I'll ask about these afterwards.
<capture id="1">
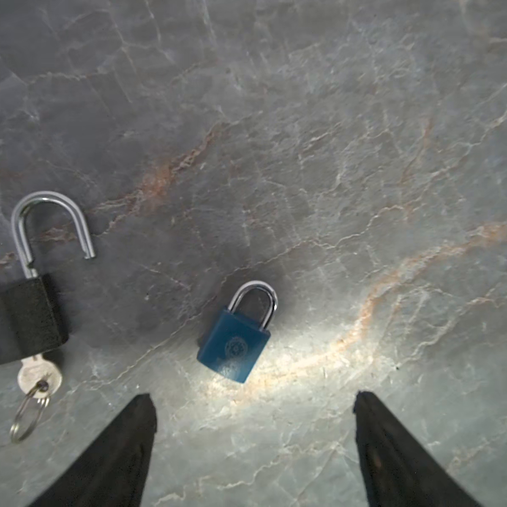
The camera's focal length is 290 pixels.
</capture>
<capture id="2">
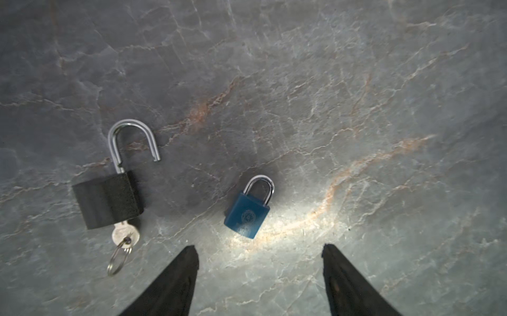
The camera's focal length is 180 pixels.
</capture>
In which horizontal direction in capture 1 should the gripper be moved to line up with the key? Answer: left
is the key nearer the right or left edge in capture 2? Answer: left
